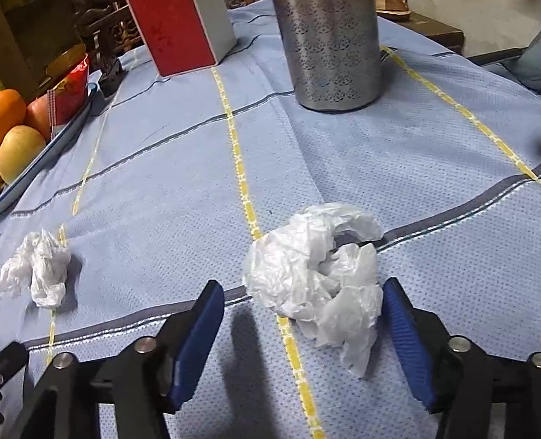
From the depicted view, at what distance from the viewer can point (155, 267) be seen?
0.169 m

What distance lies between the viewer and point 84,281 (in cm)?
17.7

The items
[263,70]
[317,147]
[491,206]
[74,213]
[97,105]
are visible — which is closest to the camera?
[491,206]

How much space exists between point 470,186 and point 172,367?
0.162 m

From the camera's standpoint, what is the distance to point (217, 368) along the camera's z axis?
0.123m

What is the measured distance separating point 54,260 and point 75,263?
0.078ft

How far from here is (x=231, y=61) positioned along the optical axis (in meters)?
0.338

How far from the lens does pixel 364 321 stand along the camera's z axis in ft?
0.329

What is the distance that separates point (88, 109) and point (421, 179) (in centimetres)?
44.9

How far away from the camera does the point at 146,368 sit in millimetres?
70

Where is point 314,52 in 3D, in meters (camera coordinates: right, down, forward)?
(0.028, -0.114, 0.182)

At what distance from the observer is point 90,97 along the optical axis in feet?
1.248

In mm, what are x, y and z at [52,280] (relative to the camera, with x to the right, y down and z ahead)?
(-148, 42, 162)

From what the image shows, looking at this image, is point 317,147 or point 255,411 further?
point 317,147

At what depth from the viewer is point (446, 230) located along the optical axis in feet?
0.428

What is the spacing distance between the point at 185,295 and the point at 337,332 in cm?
8.6

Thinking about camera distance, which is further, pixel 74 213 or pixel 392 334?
pixel 74 213

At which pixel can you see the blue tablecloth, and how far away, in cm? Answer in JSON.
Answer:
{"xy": [475, 267], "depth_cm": 11.4}
